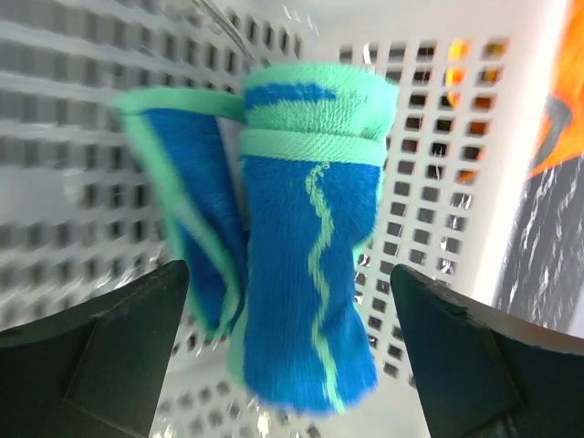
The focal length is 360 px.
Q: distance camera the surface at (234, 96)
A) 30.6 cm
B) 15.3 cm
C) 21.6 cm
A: B)
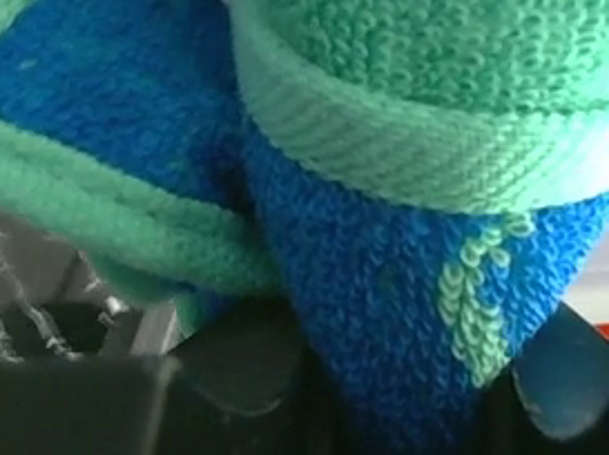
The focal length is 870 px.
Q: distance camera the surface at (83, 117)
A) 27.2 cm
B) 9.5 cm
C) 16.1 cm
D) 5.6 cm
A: B)
